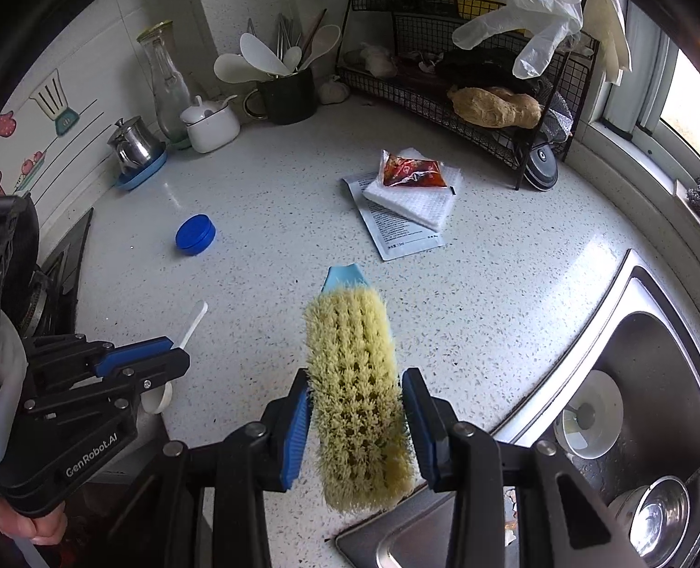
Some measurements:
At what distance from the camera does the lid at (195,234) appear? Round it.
28cm
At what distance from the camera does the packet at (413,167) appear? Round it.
28cm
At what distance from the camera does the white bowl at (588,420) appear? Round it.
26cm
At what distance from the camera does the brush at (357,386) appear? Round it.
10cm
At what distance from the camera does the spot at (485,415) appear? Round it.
17cm
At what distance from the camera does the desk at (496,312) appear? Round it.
21cm
